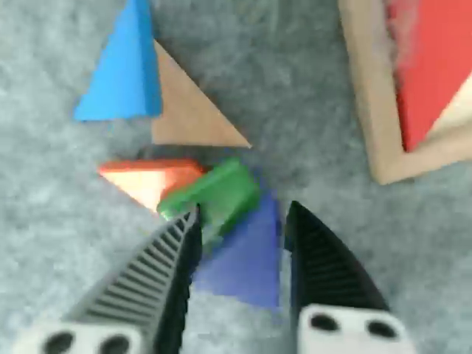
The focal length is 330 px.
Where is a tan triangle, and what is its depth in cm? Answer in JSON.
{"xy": [187, 110], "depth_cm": 11.2}
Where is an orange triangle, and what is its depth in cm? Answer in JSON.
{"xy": [147, 181], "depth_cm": 12.3}
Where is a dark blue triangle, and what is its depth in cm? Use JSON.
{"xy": [247, 258], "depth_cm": 11.7}
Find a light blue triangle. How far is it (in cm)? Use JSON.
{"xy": [121, 73], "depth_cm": 10.5}
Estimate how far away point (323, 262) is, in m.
0.096
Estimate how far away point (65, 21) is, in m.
0.109
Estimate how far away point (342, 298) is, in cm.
8.3
